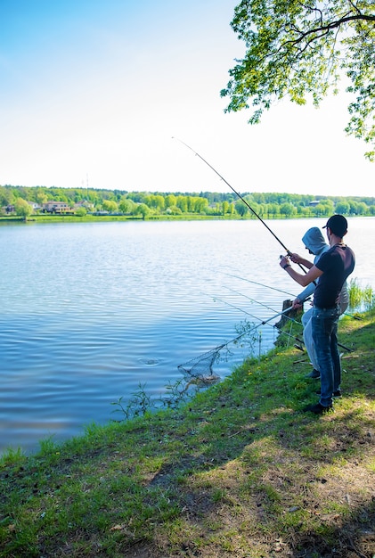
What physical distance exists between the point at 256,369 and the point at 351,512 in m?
4.69

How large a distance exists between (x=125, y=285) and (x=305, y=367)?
565 inches

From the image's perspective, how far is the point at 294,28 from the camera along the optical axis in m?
11.1

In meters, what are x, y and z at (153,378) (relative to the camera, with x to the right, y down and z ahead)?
(-0.76, 2.22, 9.25)

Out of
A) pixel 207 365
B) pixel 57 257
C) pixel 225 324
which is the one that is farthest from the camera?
pixel 57 257

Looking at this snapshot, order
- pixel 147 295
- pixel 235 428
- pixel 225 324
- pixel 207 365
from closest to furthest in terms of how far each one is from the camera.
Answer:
pixel 235 428 < pixel 207 365 < pixel 225 324 < pixel 147 295

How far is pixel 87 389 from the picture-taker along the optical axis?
872cm

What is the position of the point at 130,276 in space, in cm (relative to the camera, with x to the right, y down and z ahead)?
(-324, -13, 2355)

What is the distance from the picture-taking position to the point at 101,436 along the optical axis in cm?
581

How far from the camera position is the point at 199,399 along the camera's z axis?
280 inches

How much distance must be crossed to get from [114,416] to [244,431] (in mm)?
2991

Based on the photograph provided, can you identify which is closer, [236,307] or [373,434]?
[373,434]

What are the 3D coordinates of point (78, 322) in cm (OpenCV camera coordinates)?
(-372, 148, 1418)

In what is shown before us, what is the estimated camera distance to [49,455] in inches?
210

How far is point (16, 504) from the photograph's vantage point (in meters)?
4.08

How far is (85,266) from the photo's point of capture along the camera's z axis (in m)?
27.7

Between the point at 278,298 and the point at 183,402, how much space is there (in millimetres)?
11140

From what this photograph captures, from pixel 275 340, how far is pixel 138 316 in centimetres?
523

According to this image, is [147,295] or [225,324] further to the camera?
[147,295]

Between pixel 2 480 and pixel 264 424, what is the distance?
3.19m

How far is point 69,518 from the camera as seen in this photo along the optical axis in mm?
3701

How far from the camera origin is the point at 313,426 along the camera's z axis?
198 inches

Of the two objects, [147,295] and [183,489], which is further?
[147,295]
